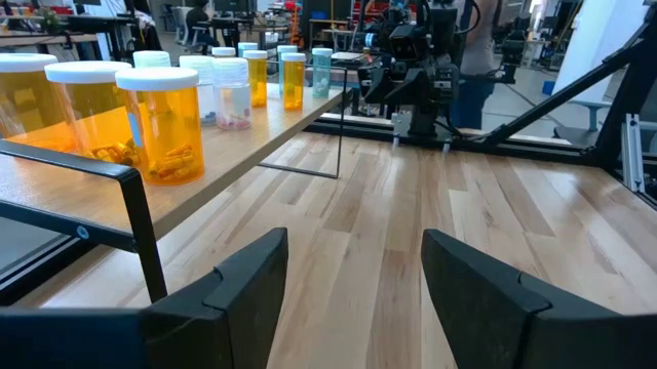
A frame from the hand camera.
- distance from fingertips to the white cap at (72, 72)? Spell it out.
- nineteen centimetres
